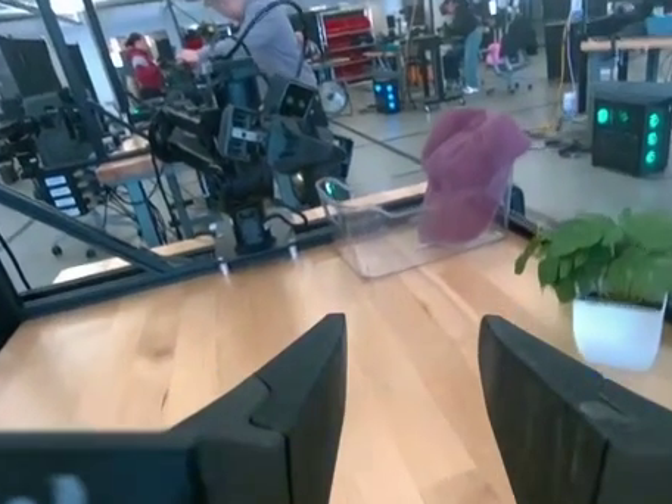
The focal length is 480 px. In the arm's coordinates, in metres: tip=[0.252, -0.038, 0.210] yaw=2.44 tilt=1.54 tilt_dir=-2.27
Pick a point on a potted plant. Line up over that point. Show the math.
Potted plant: at (613, 263)
Where the gripper would land: below the picture
Gap right in the picture ~ 0.156 m
Gap up in the picture ~ 0.237 m
Picture right, in the arm's axes = (cos(yaw), sin(yaw)) = (cos(2.44), sin(2.44)) = (-0.764, 0.645)
Picture up, in the arm's axes = (-sin(yaw), cos(yaw)) = (-0.645, -0.764)
Move = gap right * picture right + gap up * picture up = 0.156 * (-0.764, 0.645) + 0.237 * (-0.645, -0.764) = (-0.272, -0.080) m
New position = tip + move = (0.252, -0.038) + (-0.272, -0.080) = (-0.020, -0.118) m
Distance to move = sqrt((-0.272)**2 + (-0.080)**2) = 0.284 m
Already lined up (within 0.02 m)? 0.284 >= 0.02, so no
